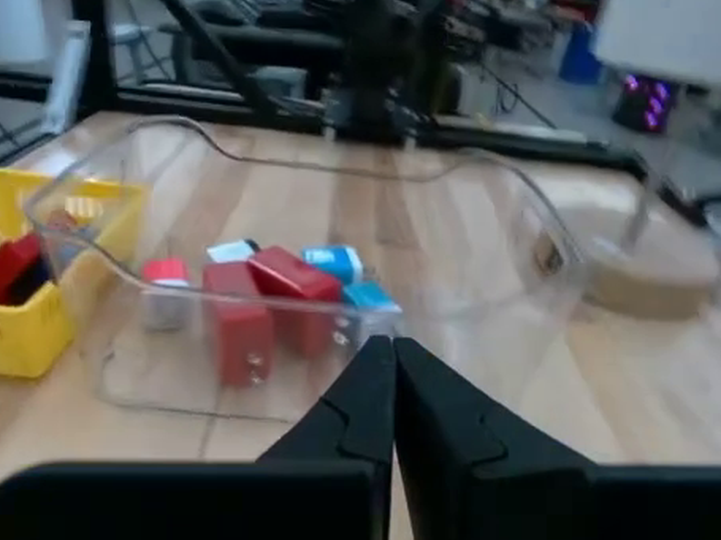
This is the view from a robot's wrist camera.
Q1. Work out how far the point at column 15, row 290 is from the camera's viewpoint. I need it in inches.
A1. 11.6 in.

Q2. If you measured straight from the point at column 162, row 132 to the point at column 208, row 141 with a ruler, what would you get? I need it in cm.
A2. 6.1 cm.

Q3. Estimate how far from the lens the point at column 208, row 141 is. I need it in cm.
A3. 61.4 cm.

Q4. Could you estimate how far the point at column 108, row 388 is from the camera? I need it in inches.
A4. 10.6 in.

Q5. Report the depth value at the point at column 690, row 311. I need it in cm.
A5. 41.3 cm.

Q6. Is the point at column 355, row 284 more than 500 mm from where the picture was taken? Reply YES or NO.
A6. NO.

